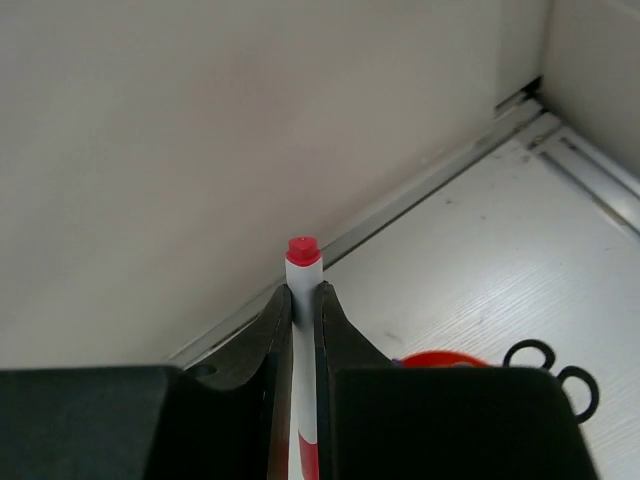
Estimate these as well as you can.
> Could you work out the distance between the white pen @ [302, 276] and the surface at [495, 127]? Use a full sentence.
The estimated distance from the surface at [495, 127] to the white pen @ [302, 276] is 47.3 centimeters.
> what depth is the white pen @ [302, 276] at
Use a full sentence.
In this image, the depth of the white pen @ [302, 276] is roughly 12.7 centimeters.
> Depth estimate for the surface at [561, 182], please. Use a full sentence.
From the lens, the surface at [561, 182] is about 44.7 centimeters away.
